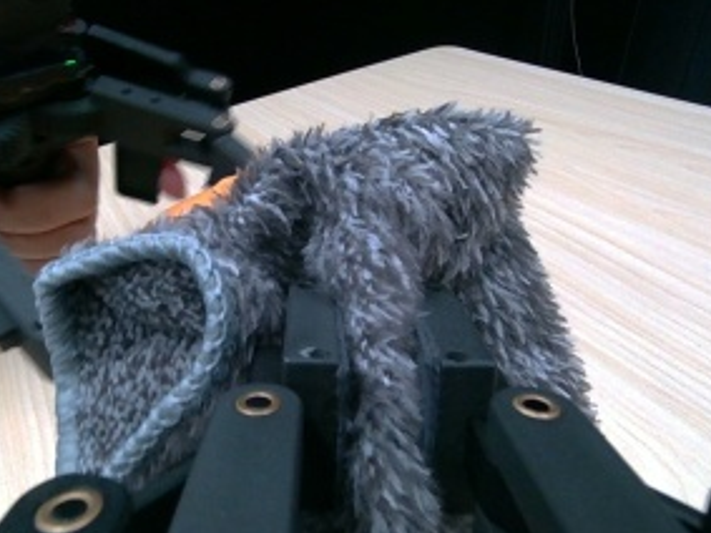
The distance from the camera to the fuzzy grey knitted sock at <383, 240> comes out to 0.086 m.
The vector from the spot at <290, 194> to the fuzzy grey knitted sock at <383, 240> has a length of 0.018 m.
From the viewpoint of this photo, the spot at <428, 272> is 0.093 m away.
The picture puts the spot at <16, 101> at a depth of 0.170 m.
